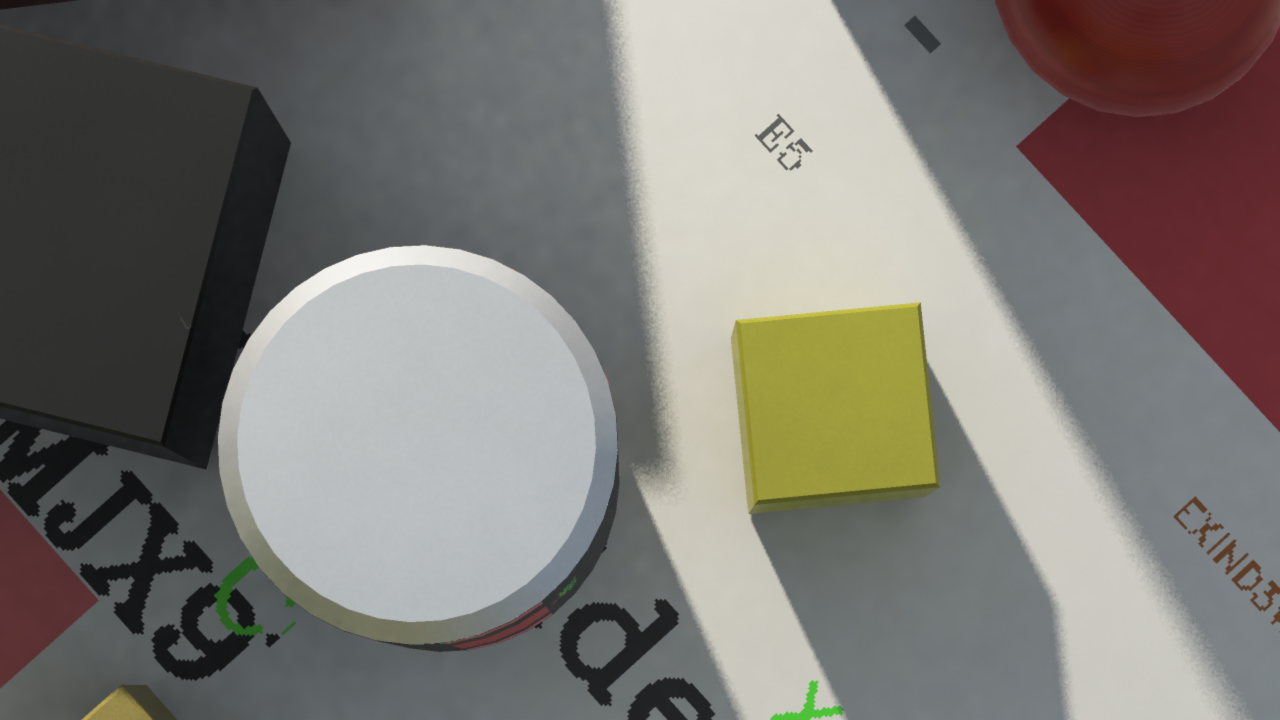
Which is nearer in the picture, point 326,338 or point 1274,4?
point 326,338

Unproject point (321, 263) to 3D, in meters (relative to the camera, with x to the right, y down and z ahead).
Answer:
(-0.069, -0.021, 0.761)

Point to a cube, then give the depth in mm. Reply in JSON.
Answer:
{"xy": [834, 408], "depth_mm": 720}

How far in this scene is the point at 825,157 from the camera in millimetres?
764

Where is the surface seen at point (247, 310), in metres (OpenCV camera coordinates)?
(-0.085, -0.011, 0.759)

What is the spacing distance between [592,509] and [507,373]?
0.03 meters

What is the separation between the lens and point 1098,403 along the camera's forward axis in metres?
0.76

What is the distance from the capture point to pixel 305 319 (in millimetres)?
650

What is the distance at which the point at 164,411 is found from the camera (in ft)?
2.25

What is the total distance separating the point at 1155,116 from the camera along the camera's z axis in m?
0.77

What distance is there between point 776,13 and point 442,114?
7.6 centimetres

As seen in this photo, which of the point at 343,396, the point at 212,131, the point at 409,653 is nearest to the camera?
the point at 343,396

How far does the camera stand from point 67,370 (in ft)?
2.26

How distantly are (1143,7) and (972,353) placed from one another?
0.09 metres

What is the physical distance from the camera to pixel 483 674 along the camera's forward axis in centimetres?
75.3

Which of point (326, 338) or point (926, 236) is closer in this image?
point (326, 338)

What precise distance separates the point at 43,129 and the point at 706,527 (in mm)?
167

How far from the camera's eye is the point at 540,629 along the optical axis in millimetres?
754
